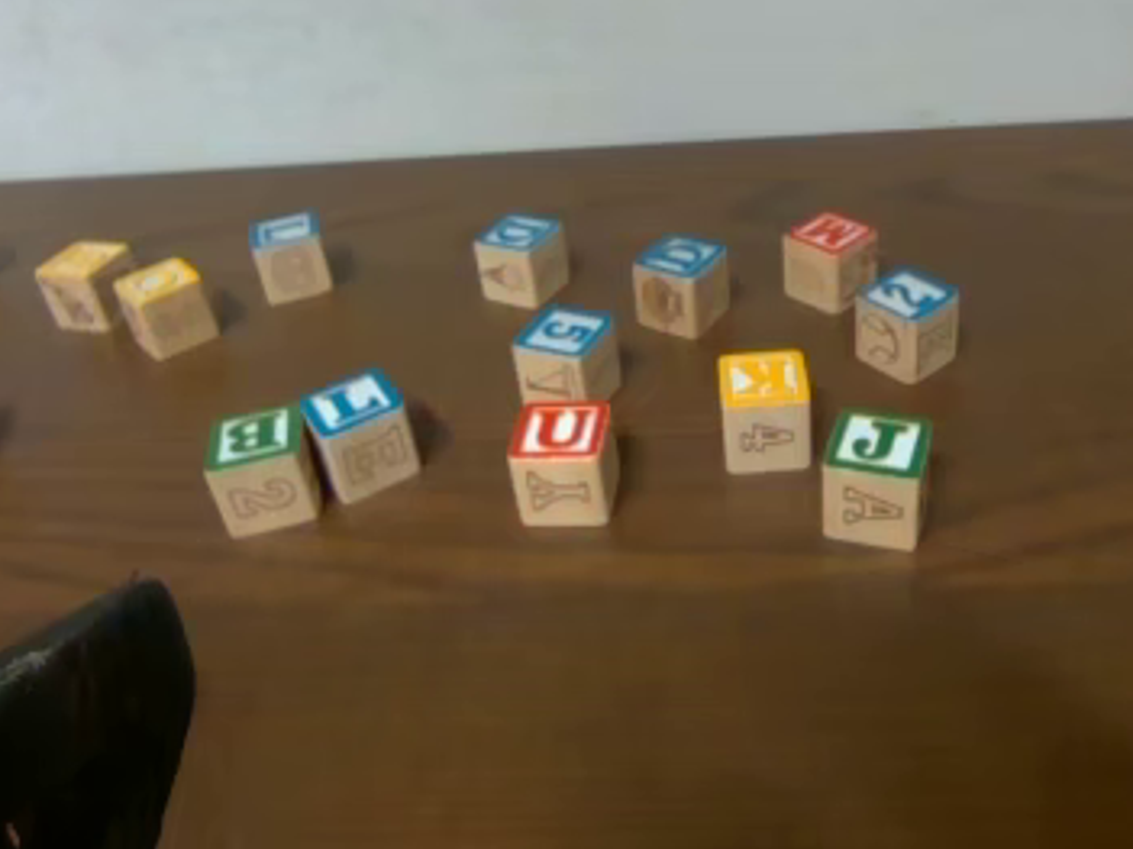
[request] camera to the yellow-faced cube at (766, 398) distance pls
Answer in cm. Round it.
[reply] 35 centimetres
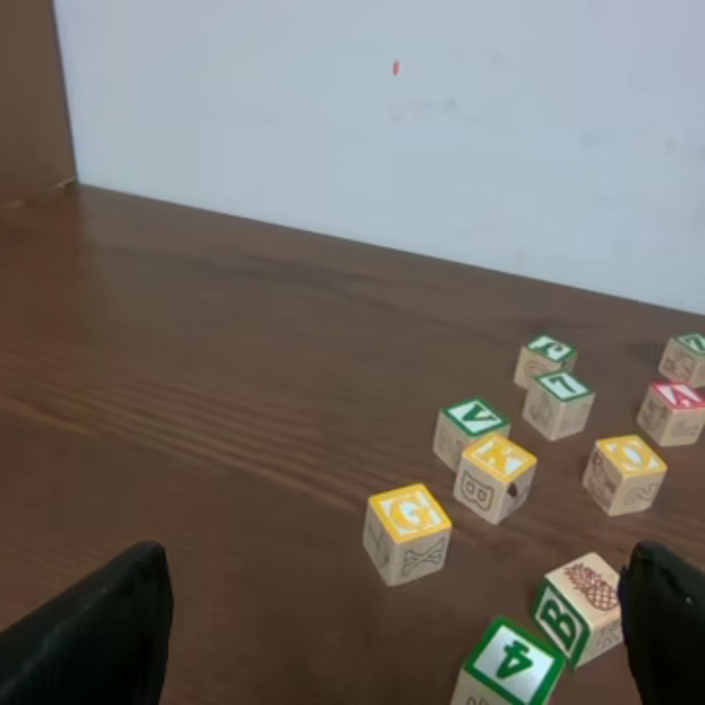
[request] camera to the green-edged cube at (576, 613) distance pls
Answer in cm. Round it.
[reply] 26 centimetres
